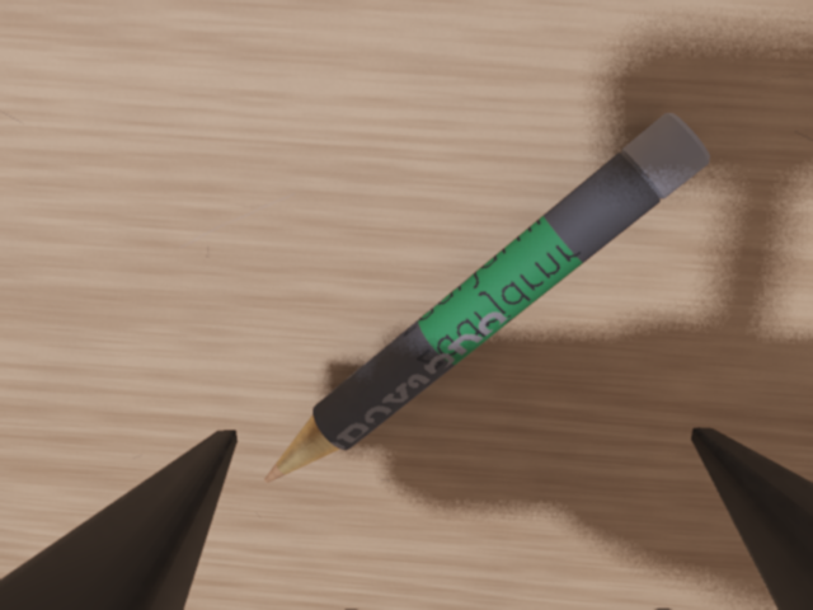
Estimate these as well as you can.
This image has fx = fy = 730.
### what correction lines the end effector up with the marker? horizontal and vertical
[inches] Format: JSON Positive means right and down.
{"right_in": 0.4, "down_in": -0.8}

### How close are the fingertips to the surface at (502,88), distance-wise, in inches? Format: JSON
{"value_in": 3.1}

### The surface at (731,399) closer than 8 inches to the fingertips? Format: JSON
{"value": true}

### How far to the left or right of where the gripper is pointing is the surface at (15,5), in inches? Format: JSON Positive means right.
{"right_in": -4.0}

